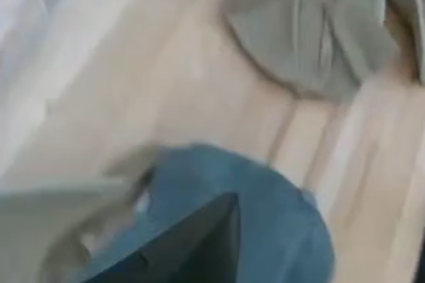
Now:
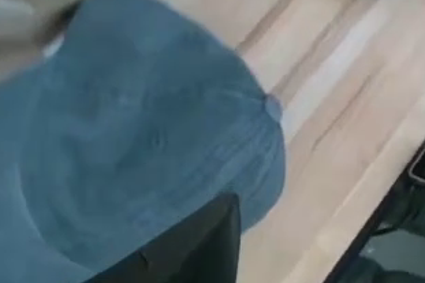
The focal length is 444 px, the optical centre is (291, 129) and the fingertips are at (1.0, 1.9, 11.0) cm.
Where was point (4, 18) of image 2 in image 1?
[107, 192]
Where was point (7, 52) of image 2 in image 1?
[110, 217]
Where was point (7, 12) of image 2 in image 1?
[108, 187]
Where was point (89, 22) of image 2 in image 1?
[167, 176]
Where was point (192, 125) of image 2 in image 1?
[256, 226]
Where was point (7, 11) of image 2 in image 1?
[108, 186]
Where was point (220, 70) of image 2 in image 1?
[263, 180]
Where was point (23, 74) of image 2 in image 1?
[127, 227]
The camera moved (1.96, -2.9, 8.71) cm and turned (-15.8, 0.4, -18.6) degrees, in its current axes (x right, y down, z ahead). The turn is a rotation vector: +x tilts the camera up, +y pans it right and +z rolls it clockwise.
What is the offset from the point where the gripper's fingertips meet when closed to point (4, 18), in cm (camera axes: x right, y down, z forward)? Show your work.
Same point in image 1: (107, 192)
Lens distortion: small
With the camera's turn undone = (107, 192) rotated by (15.8, -0.4, 18.6) degrees = (109, 7)
Disparity in x = 109 - 4 = 105 px
Pixels from centre = 109 - 291 = -182 px
Depth = (focal length × move right - pixels from centre × move ahead) / disparity = (444 × 1.96 - (-182) × 8.71) / 105 = (870.24 - (-1585.22)) / 105 = 2455.46 / 105 = 23.4 cm
Right of the camera ≈ -15.3 cm
Down from the camera ≈ -5.9 cm
From the fingertips = (right, down, depth) - fingertips = (-15.3, -5.9, 23.4) - (1.0, 1.9, 11.0) = (-16.3, -7.8, 12.4) cm
Between the fingers? no
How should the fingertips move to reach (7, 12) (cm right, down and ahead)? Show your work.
Same point in image 1: (108, 187)
Lens distortion: small
With the camera's turn undone = (108, 187) rotated by (15.8, -0.4, 18.6) degrees = (112, 2)
Disparity in x = 112 - 7 = 105 px
Pixels from centre = 112 - 291 = -179 px
Depth = (focal length × move right - pixels from centre × move ahead) / disparity = (444 × 1.96 - (-179) × 8.71) / 105 = (870.24 - (-1559.09)) / 105 = 2429.33 / 105 = 23.1 cm
Right of the camera ≈ -15.0 cm
Down from the camera ≈ -6.1 cm
From the fingertips = (right, down, depth) - fingertips = (-15.0, -6.1, 23.1) - (1.0, 1.9, 11.0) = (-16.0, -8.0, 12.1) cm
Between the fingers? no
